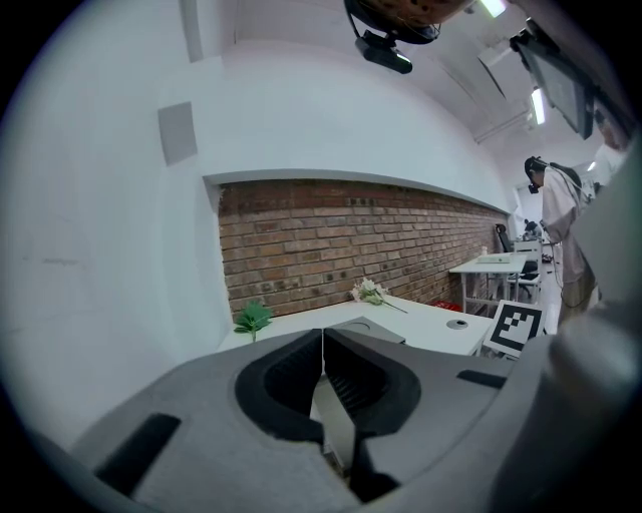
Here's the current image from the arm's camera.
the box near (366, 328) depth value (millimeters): 382
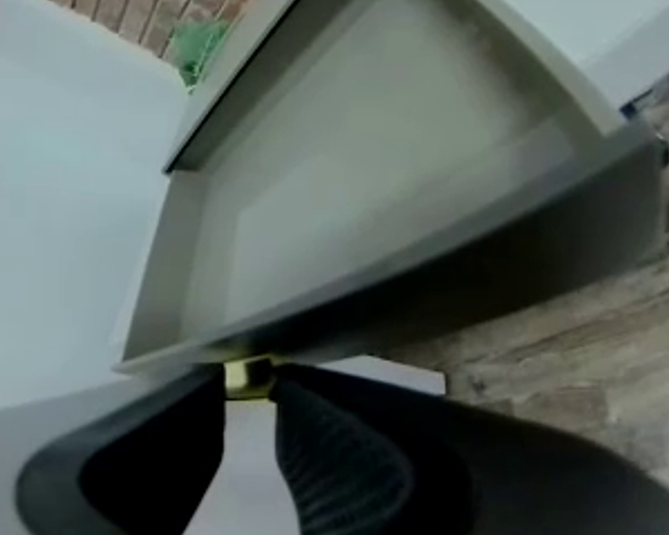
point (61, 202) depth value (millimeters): 500
